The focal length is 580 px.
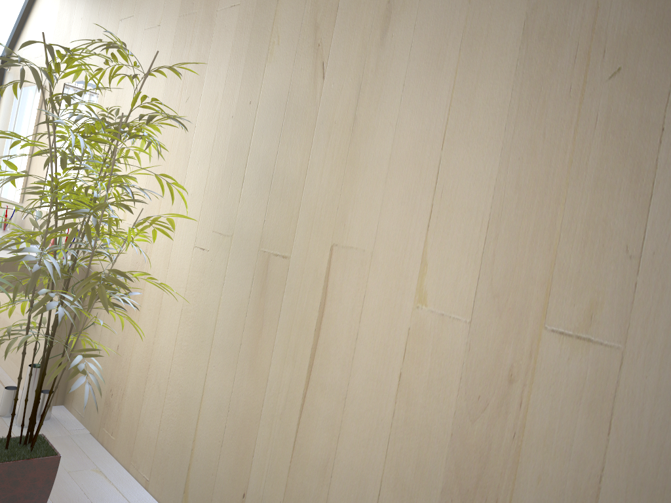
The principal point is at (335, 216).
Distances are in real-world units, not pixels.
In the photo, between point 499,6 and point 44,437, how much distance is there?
2121 mm

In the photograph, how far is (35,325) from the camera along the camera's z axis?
201 centimetres

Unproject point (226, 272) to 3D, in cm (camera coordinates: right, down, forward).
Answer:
(-42, 21, 225)

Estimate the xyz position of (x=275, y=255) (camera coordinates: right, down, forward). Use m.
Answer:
(-0.21, 0.14, 2.05)

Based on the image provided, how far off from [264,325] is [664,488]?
1.28 meters

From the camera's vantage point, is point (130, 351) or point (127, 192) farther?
point (130, 351)

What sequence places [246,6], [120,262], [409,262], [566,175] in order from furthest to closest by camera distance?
[120,262]
[246,6]
[409,262]
[566,175]

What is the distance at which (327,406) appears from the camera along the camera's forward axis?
5.78 feet

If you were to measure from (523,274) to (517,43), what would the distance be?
1.93 ft

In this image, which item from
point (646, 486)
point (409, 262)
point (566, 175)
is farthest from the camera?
point (409, 262)

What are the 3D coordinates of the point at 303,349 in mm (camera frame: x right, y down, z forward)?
(-103, 429, 1876)

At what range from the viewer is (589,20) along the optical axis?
4.44 ft

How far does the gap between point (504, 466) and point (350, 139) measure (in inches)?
40.8

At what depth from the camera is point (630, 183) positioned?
1.24m

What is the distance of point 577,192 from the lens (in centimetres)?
131

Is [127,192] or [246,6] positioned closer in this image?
[127,192]

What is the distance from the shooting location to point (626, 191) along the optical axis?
124 centimetres

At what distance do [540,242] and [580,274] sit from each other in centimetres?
12

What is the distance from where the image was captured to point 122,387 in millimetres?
2702

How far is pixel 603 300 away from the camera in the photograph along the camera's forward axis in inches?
48.8

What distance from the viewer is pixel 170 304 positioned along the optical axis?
2.51 m

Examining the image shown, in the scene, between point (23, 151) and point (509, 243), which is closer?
point (509, 243)

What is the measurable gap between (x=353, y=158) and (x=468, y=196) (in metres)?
0.46
